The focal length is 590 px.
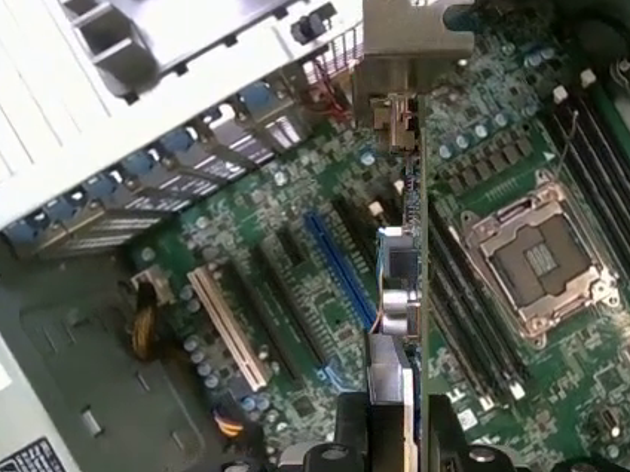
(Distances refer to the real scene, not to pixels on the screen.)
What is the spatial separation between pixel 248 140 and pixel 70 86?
7.13 inches

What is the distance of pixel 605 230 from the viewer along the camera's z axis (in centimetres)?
36.5

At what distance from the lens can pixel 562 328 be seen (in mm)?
370

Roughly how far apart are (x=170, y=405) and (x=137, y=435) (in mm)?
49

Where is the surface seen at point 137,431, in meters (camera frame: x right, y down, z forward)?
(-0.089, 0.098, 0.302)

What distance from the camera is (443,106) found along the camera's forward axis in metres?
0.37

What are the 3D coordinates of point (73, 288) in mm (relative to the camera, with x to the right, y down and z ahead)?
(-127, 28, 318)

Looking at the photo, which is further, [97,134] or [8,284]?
[8,284]

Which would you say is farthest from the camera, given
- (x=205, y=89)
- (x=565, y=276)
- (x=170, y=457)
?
(x=565, y=276)

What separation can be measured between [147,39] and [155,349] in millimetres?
207

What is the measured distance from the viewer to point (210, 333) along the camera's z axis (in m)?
0.39

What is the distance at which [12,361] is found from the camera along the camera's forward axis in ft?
0.81

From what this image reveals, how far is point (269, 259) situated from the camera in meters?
0.38

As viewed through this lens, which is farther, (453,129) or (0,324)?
(453,129)

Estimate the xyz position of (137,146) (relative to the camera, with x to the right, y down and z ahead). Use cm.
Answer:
(-7.0, -3.5, 23.5)

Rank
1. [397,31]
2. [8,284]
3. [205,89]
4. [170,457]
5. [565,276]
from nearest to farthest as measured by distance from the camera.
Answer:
[397,31]
[205,89]
[8,284]
[170,457]
[565,276]

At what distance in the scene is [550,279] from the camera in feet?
1.21

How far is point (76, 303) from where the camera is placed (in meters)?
0.31

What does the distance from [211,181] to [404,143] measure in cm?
21.3

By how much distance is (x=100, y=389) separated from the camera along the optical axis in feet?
0.96

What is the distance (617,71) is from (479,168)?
3.96 inches

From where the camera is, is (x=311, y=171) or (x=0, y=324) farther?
(x=311, y=171)

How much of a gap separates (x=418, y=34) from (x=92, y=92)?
33.1 cm
